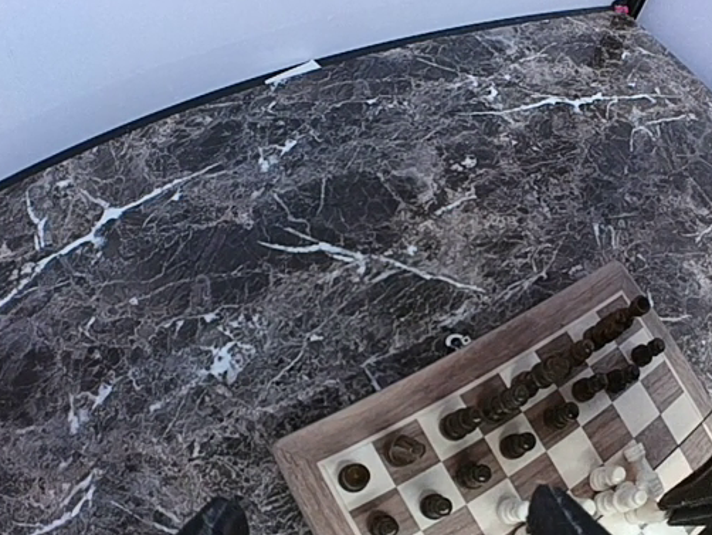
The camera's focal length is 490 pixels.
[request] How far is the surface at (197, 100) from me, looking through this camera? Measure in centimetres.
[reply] 45.3 cm.
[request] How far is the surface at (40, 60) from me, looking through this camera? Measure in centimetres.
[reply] 32.9 cm.
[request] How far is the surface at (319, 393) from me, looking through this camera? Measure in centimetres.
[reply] 31.1 cm.
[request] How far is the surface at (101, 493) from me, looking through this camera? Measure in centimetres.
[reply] 26.5 cm.
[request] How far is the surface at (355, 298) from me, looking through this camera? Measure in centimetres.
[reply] 34.6 cm.
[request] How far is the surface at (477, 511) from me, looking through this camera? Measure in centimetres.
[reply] 25.4 cm.
